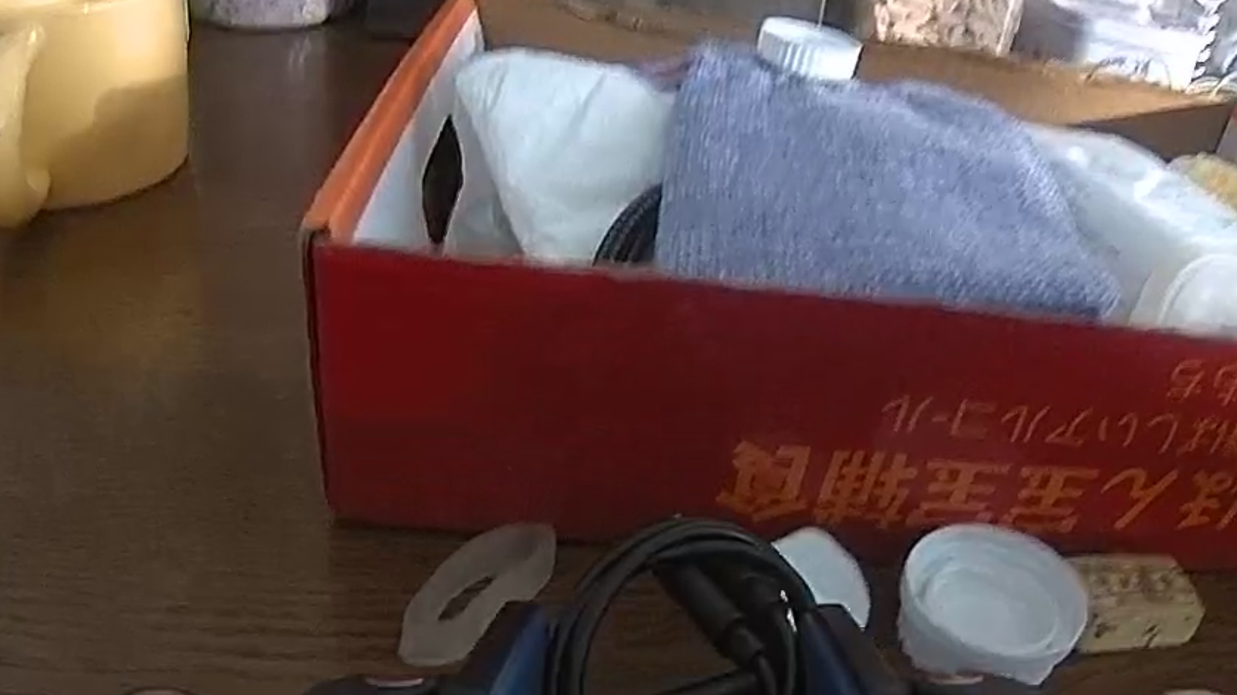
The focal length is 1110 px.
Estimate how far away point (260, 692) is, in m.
0.196
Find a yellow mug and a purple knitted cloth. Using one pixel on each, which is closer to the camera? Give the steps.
Yellow mug: pixel (65, 56), depth ≈ 32.7 cm
Purple knitted cloth: pixel (902, 189), depth ≈ 24.3 cm
Comparison: 24.3 < 32.7
Answer: purple knitted cloth
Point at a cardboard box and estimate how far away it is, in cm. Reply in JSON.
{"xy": [598, 403], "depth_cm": 22.1}
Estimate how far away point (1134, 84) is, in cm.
42.0
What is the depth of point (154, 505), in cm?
23.8
